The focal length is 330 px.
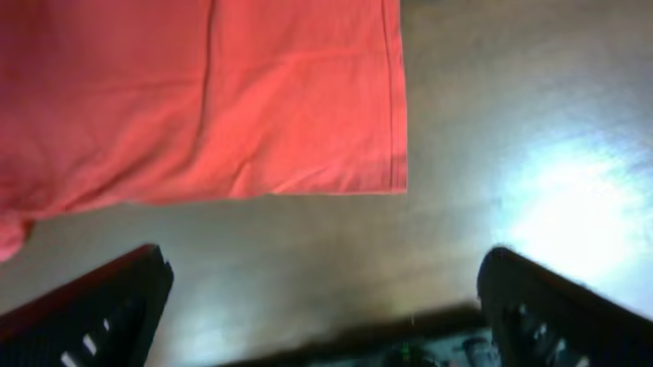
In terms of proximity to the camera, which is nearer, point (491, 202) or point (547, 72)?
point (547, 72)

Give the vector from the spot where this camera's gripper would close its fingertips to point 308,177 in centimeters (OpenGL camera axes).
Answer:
(-1.5, 3.9, -24.7)

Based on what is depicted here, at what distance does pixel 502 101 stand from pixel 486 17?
7.4cm

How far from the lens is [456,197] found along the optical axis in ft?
1.082

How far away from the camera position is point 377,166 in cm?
33.0

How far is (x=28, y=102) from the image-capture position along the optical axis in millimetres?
359

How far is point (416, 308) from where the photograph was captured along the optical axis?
373 mm

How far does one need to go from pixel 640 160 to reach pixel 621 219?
58 mm

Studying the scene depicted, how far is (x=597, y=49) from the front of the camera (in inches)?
10.93

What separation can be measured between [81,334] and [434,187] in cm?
31.3

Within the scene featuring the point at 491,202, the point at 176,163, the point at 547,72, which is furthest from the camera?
the point at 176,163

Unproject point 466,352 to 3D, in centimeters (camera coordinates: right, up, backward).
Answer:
(15.8, -18.8, -36.3)

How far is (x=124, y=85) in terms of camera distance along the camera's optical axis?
1.114ft

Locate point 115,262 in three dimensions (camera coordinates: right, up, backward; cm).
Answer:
(-4.8, -1.8, -7.5)

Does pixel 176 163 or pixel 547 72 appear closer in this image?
pixel 547 72

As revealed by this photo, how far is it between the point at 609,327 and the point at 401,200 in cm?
27.9

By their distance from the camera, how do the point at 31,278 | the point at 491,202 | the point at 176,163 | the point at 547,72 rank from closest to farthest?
the point at 547,72
the point at 491,202
the point at 176,163
the point at 31,278

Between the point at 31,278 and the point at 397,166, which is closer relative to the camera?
the point at 397,166

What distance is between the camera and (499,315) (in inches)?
3.67

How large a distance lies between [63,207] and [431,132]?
0.427 meters

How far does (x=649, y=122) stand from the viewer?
0.289 metres

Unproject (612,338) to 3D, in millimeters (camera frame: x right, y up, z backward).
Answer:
(54, -29, -61)

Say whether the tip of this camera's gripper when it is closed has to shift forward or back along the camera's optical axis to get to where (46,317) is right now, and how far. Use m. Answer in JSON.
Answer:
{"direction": "back", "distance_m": 0.039}

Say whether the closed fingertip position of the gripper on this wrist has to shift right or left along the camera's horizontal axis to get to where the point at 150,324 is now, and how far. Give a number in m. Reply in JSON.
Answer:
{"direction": "left", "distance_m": 0.044}

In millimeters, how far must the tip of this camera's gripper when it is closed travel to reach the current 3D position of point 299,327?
340

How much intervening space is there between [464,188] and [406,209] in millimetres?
60

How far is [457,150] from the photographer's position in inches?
12.46
